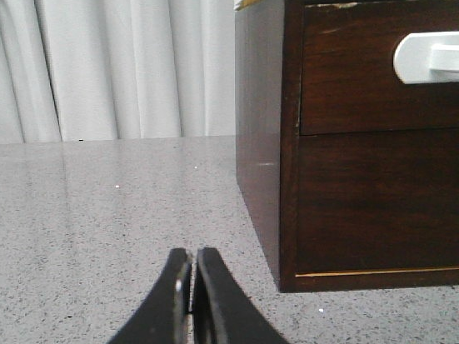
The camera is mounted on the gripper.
- how much distance between gripper fingers and the drawer located at (352, 90)
Tell me briefly.
- Roughly 7.6 inches.
